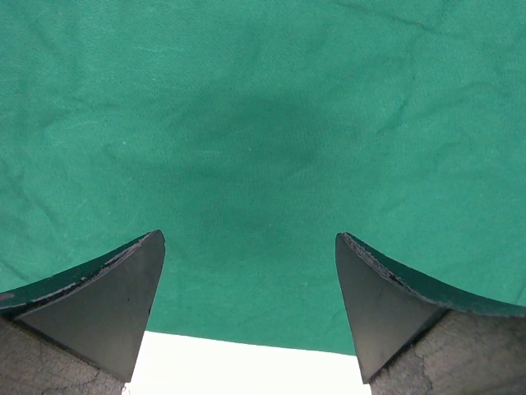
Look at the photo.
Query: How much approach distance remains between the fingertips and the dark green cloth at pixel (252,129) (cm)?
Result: 11.5 centimeters
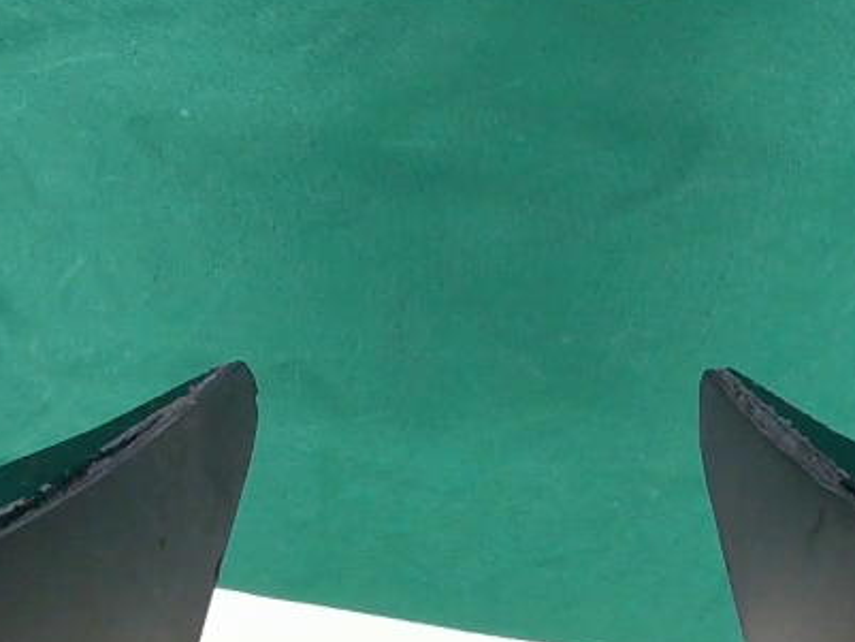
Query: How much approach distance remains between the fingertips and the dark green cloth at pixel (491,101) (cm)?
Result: 10.7 centimeters
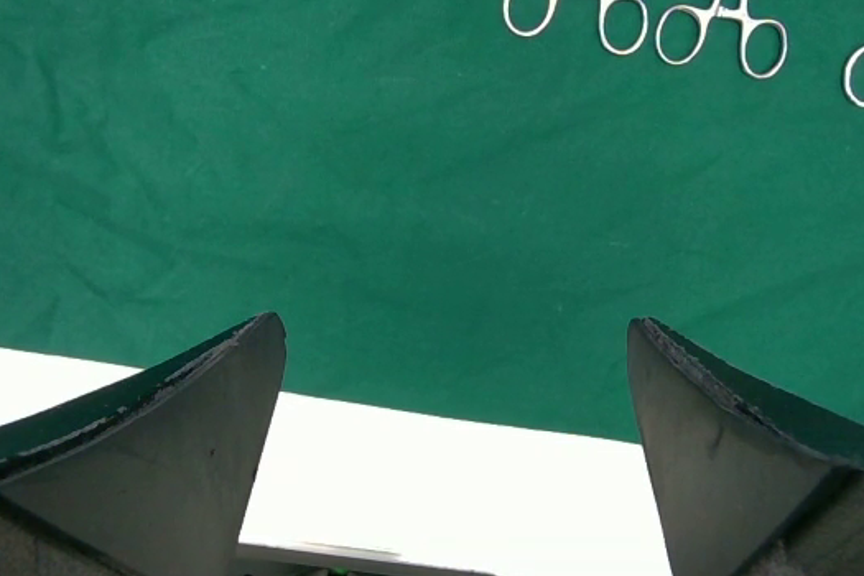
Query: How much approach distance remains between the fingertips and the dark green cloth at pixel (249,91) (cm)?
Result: 17.4 centimeters
